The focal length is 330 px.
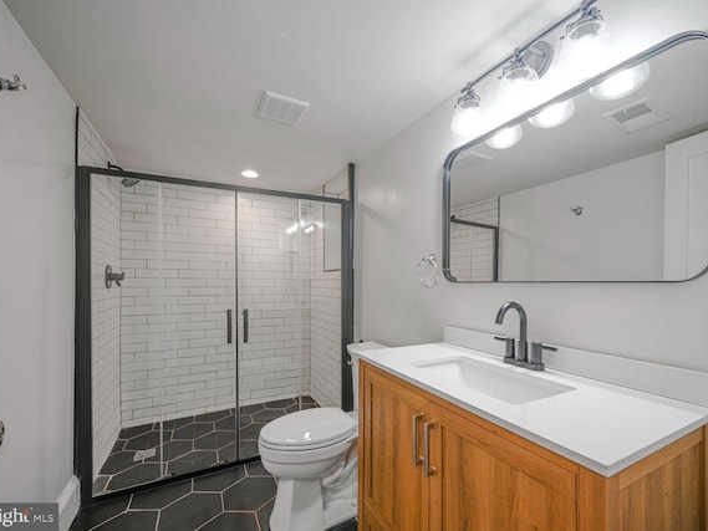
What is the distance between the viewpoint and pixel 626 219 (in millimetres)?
1021

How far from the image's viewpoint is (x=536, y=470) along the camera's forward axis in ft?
2.31

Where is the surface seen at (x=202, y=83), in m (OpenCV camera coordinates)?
(-0.78, -0.95, 1.74)

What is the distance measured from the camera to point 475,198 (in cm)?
158

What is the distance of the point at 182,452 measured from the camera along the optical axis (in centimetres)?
236

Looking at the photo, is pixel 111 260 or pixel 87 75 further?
pixel 111 260

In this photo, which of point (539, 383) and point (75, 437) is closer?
point (539, 383)

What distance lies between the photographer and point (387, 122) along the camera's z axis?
209cm

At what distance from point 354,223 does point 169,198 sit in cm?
139

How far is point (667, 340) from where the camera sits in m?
0.92

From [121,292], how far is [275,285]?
1074 millimetres

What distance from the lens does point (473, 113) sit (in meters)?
1.48

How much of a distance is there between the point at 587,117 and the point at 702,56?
308 mm

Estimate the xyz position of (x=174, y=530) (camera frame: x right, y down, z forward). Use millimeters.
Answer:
(-904, 1348, 1709)

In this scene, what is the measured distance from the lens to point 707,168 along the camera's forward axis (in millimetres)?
850

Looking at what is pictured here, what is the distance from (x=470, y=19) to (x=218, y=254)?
218 cm

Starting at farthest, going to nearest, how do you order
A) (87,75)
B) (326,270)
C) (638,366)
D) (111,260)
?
(326,270) > (111,260) > (87,75) > (638,366)

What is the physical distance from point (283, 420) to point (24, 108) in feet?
6.11

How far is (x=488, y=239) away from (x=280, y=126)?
5.03 ft

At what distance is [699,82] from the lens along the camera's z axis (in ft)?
2.84

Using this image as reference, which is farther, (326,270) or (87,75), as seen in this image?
(326,270)

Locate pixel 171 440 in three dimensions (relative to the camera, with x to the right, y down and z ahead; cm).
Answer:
(-133, 128, 246)

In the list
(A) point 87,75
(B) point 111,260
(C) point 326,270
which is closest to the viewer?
(A) point 87,75
